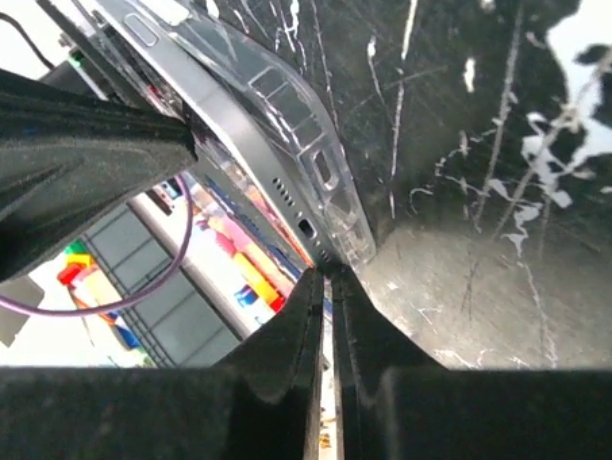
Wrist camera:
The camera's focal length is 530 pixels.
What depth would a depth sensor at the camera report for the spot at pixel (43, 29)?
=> about 0.620 m
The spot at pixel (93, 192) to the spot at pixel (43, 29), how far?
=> about 0.546 m
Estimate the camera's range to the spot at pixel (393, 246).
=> about 0.138 m
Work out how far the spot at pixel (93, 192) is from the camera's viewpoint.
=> about 0.180 m
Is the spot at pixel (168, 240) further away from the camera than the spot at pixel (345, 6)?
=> yes
